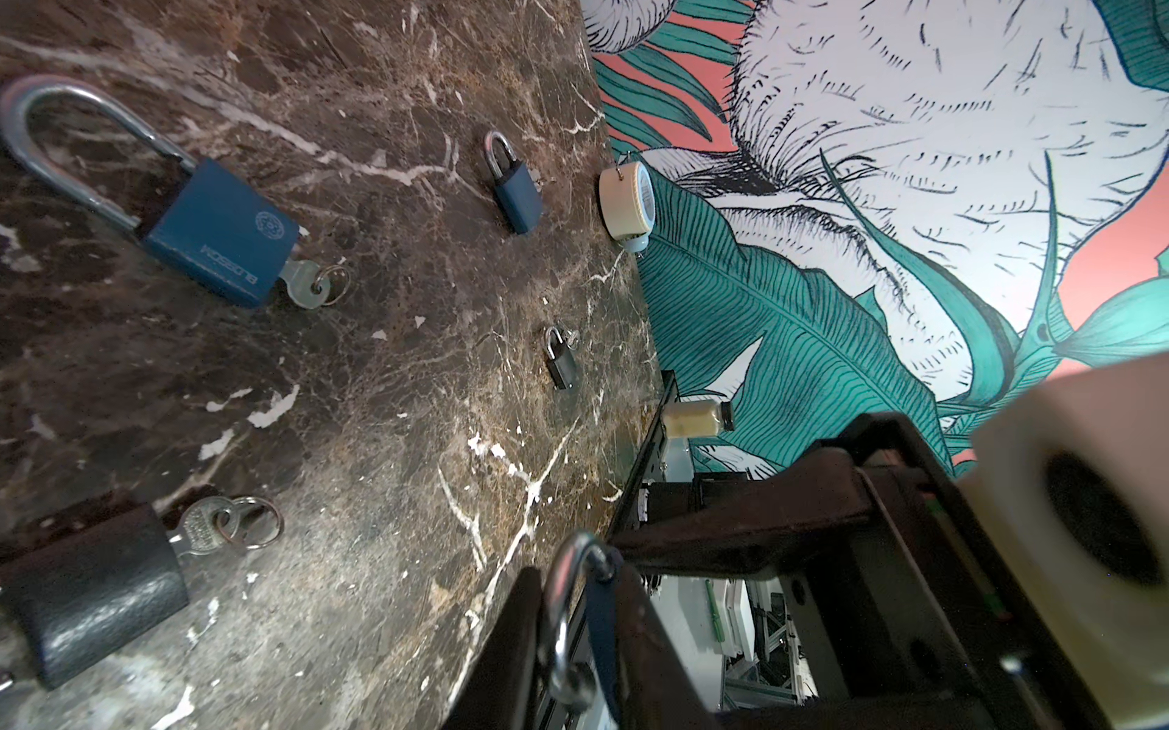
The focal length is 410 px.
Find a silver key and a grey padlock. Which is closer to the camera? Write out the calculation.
Silver key: pixel (196, 538), depth: about 13.0 cm
Grey padlock: pixel (562, 363), depth: about 35.7 cm
Comparison: 13.0 < 35.7
Closer to the camera: silver key
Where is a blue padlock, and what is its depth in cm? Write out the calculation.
Location: (225, 236)
Endpoints: (115, 225), (168, 140)
Size in pixels = sqrt((168 - 115)^2 + (225 - 140)^2) = 100 px
Physical size: about 3.1 cm
Depth = focal length * physical size / size in pixels = 410 * 3.1 / 100 = 12.7 cm
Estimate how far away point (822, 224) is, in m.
0.600
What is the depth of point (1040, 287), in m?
0.531
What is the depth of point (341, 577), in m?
0.175
